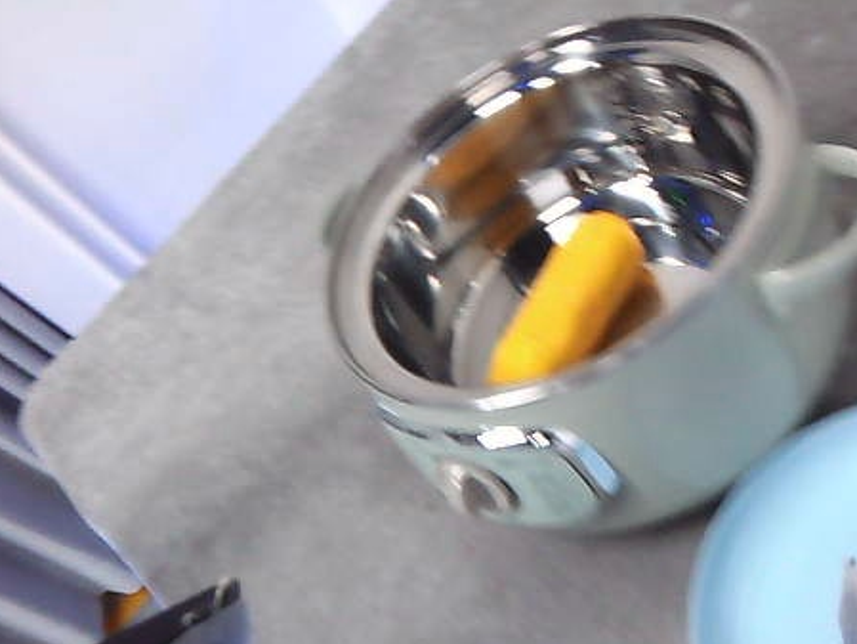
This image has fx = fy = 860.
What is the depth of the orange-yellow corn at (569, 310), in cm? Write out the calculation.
True size ≈ 4.6 cm
Edges: (533, 284), (606, 337)
Size in the image = √((606 - 533)² + (337 - 284)²) = 90 px
Distance from the camera = focal length × true size / size in the image = 860 × 4.6 / 90 = 44.0 cm
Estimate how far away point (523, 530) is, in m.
0.474
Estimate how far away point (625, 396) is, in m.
0.342
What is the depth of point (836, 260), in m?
0.328
